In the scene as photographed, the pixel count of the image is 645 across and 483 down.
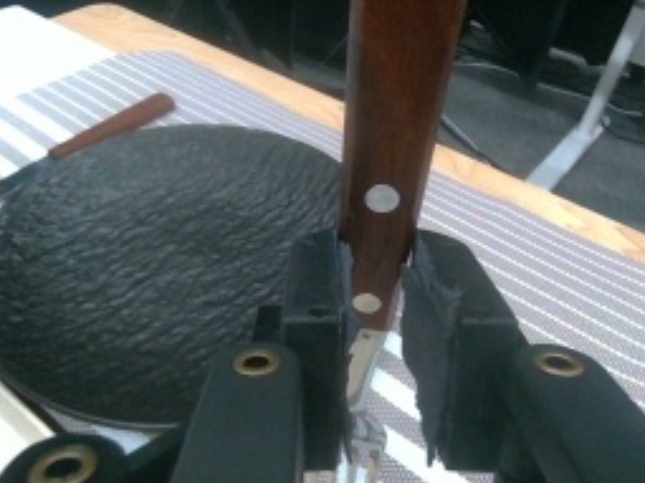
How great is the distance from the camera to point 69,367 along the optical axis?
0.740ft

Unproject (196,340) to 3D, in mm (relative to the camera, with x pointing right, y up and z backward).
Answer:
(-57, -45, -248)

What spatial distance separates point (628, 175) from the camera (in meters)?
1.467

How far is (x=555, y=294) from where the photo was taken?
0.976ft

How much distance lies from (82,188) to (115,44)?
0.254 m

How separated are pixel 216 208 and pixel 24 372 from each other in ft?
0.437

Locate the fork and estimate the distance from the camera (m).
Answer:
[403,74], 0.068 m

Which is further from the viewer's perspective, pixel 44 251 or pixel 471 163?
pixel 471 163

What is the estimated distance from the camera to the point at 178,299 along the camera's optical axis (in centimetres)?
26.6

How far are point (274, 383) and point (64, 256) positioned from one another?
245 mm

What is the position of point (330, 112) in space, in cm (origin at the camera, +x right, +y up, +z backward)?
(0.6, 10.6, -45.3)

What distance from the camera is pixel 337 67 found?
1.585 metres

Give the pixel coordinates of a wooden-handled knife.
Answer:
[39,163]

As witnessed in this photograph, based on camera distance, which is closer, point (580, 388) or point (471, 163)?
point (580, 388)

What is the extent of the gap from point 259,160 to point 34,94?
197mm

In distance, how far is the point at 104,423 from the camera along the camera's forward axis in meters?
0.203

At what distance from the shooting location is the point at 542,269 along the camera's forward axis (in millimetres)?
312

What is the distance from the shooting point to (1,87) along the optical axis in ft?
1.347

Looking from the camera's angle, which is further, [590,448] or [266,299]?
[266,299]
